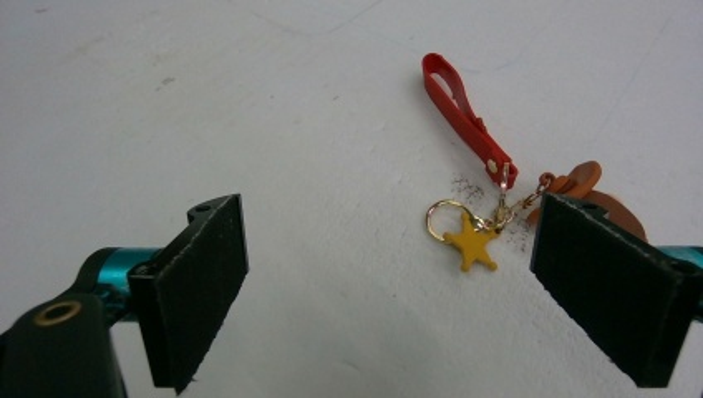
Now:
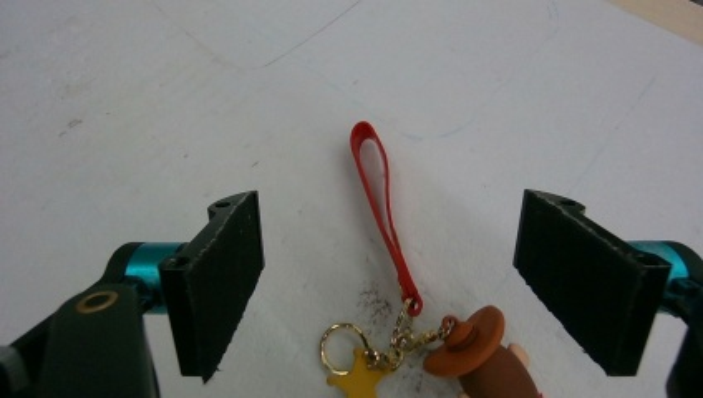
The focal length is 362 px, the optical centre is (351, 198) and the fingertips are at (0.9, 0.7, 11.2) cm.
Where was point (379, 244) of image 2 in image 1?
[459, 145]
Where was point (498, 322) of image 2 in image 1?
[593, 167]
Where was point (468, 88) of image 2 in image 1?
[510, 35]
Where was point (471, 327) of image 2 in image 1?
[568, 179]
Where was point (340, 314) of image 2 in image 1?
[438, 197]
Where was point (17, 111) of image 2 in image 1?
[116, 77]
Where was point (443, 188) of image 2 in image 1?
[506, 103]
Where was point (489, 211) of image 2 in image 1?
[552, 117]
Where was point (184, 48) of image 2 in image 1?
[256, 25]
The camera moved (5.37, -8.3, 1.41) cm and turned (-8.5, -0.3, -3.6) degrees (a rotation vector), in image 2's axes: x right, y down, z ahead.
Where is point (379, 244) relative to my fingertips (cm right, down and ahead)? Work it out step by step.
In image 1: (459, 145)
Lens distortion: small
Without the rotation = (459, 145) rotated by (8.5, 0.3, 3.6) degrees = (470, 96)
Disparity in y = 96 - 244 = -148 px
Pixels from centre = 96 - 198 = -102 px
Depth = (focal length · move down - pixels from centre · move ahead) / disparity = (362 · (-8.3) - (-102) · 1.41) / (-148) = (-3004.6 - (-143.82)) / (-148) = -2860.78 / (-148) = 19.3 cm
Right of the camera = (x - centre x) · depth / focal length = (379 - 351) · 19.3 / 362 = 1.5 cm
Down from the camera = (y - centre y) · depth / focal length = (244 - 198) · 19.3 / 362 = 2.5 cm
Offset = (right, down, depth) - fingertips = (1.5, 2.5, 19.3) - (0.9, 0.7, 11.2) = (0.6, 1.8, 8.1) cm
Between the fingers? no
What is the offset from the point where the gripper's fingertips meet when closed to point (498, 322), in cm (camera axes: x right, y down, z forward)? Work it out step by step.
In image 1: (593, 167)
Lens distortion: small
Without the rotation = (593, 167) rotated by (8.5, 0.3, 3.6) degrees = (604, 128)
Disparity in y = 128 - 322 = -194 px
Pixels from centre = 128 - 198 = -70 px
Depth = (focal length · move down - pixels from centre · move ahead) / disparity = (362 · (-8.3) - (-70) · 1.41) / (-194) = (-3004.6 - (-98.7)) / (-194) = -2905.9 / (-194) = 15.0 cm
Right of the camera = (x - centre x) · depth / focal length = (498 - 351) · 15.0 / 362 = 6.1 cm
Down from the camera = (y - centre y) · depth / focal length = (322 - 198) · 15.0 / 362 = 5.1 cm
Offset = (right, down, depth) - fingertips = (6.1, 5.1, 15.0) - (0.9, 0.7, 11.2) = (5.2, 4.4, 3.8) cm
Between the fingers? no
